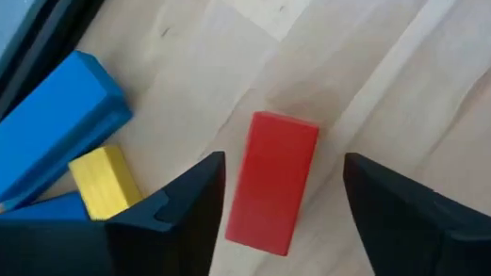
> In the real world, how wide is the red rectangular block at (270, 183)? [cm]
around 2.9 cm
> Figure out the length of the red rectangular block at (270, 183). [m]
around 0.060 m
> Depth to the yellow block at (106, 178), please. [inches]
around 6.4 in
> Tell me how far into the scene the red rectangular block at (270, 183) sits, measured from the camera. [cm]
around 13.3 cm
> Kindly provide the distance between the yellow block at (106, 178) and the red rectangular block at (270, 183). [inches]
around 3.6 in
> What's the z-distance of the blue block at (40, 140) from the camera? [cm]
around 15.1 cm
